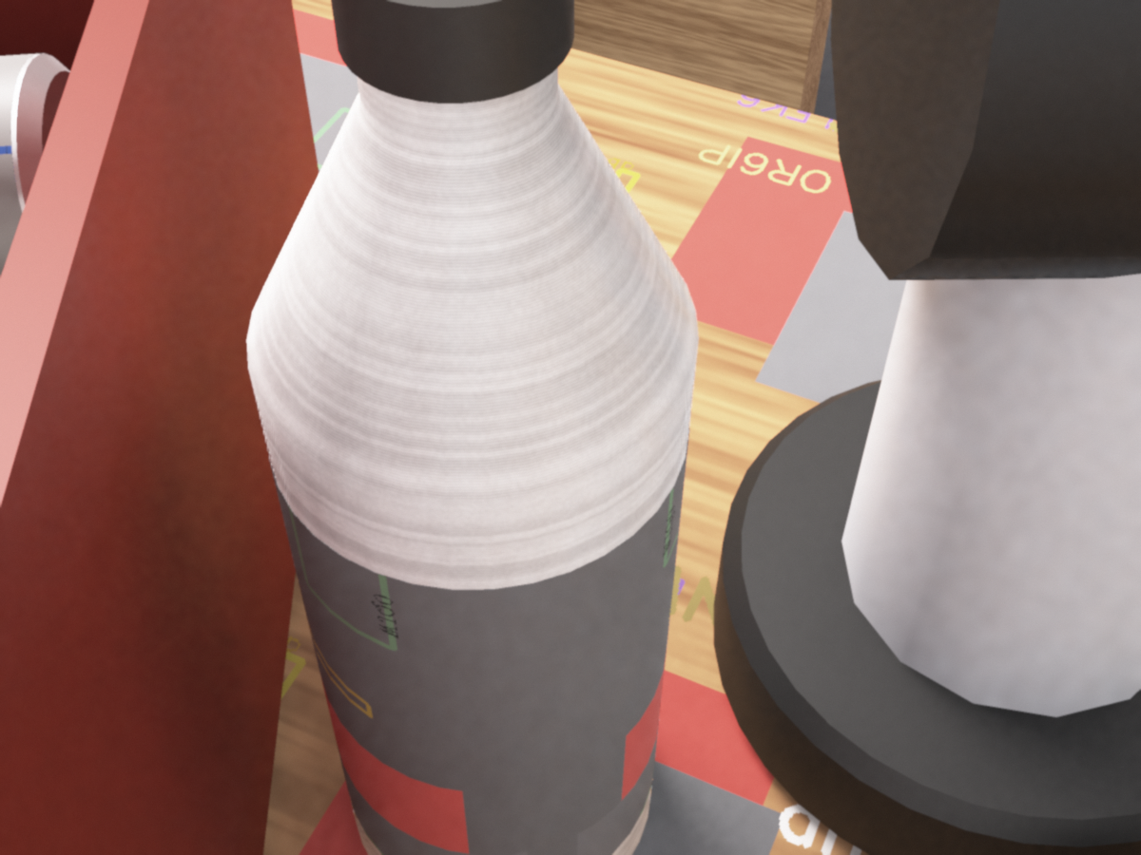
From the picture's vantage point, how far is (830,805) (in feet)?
1.02

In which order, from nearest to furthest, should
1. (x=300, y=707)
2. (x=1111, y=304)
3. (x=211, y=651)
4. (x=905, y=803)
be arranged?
(x=1111, y=304), (x=211, y=651), (x=905, y=803), (x=300, y=707)

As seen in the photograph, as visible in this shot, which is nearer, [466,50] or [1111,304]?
[466,50]

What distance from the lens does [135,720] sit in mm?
217

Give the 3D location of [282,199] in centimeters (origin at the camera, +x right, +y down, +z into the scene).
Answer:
(-7.3, -5.7, 35.9)

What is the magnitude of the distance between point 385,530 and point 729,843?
154 mm

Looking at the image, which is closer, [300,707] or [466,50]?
[466,50]

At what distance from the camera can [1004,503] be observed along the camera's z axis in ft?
0.86

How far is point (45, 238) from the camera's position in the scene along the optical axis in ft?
0.64

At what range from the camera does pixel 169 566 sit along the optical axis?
24.0cm

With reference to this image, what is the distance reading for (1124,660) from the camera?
291mm

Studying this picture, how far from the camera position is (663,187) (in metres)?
0.47

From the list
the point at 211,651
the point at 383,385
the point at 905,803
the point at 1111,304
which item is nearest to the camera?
the point at 383,385

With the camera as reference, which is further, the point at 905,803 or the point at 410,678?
the point at 905,803

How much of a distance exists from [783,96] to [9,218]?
61.53 inches

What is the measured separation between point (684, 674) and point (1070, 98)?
0.681 ft

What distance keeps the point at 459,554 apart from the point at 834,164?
31.5cm

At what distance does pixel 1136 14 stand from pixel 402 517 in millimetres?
113

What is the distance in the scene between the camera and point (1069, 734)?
30.0 cm

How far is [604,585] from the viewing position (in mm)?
222

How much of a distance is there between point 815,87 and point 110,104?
1699 millimetres

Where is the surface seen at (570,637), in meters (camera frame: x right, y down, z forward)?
(0.000, 0.034, 0.227)

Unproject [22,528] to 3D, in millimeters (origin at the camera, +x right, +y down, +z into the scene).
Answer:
(-66, 12, 171)
